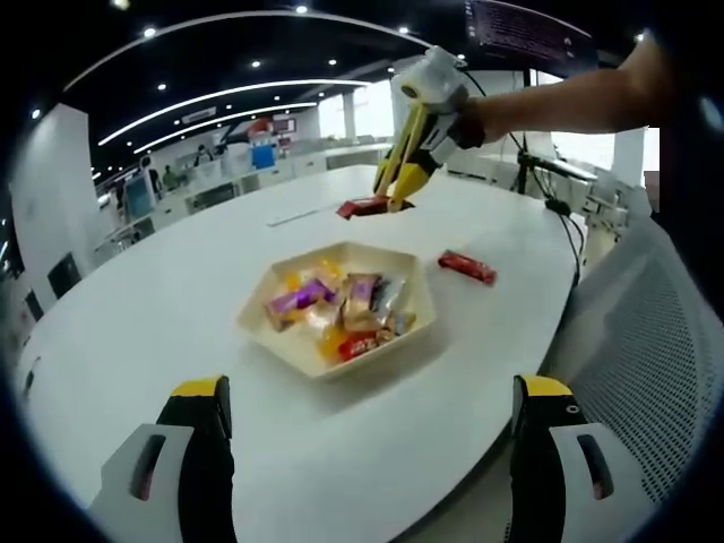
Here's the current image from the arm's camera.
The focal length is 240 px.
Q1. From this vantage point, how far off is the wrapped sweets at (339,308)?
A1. about 22.8 cm

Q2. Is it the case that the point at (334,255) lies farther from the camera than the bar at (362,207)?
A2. yes

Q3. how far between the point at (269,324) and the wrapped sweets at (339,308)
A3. about 8.7 cm

